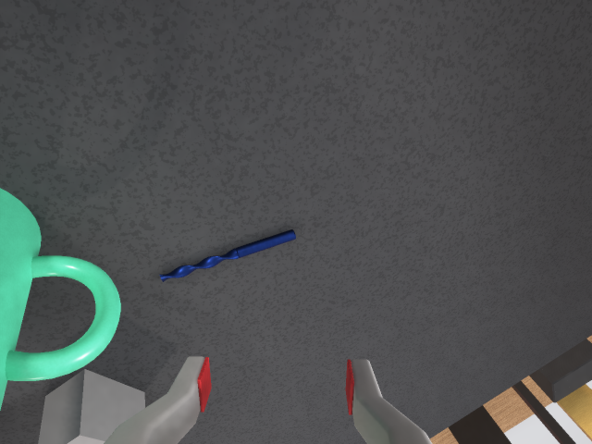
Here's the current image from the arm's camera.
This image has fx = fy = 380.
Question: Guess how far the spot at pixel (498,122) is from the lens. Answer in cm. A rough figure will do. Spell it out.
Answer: twenty-six centimetres

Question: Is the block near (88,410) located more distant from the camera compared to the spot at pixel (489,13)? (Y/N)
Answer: Y

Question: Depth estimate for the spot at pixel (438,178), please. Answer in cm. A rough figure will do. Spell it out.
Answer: twenty-seven centimetres

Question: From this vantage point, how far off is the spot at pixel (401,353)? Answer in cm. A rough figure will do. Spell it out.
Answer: forty-two centimetres

